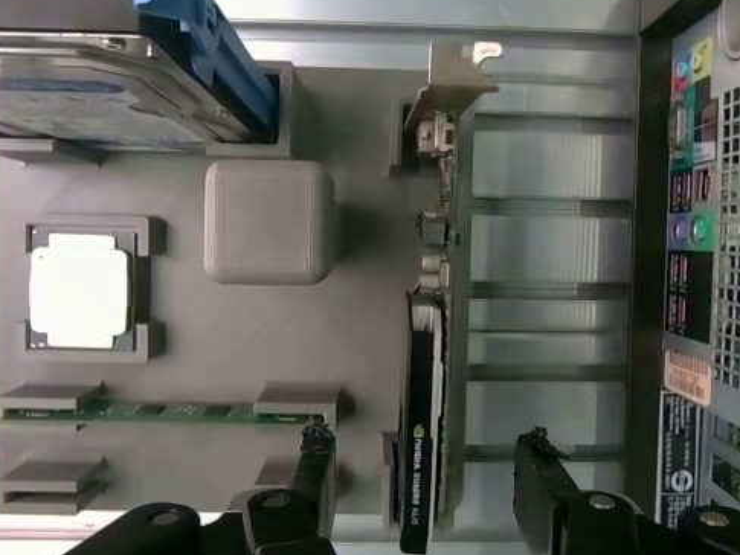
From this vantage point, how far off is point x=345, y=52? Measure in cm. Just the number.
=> 28.1
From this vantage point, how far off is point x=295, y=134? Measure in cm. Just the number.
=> 24.6
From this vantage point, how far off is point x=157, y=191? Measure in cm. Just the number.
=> 27.8
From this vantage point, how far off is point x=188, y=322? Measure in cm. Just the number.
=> 28.3
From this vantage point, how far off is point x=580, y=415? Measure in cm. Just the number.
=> 28.7
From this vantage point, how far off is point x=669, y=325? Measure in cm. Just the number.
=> 26.4
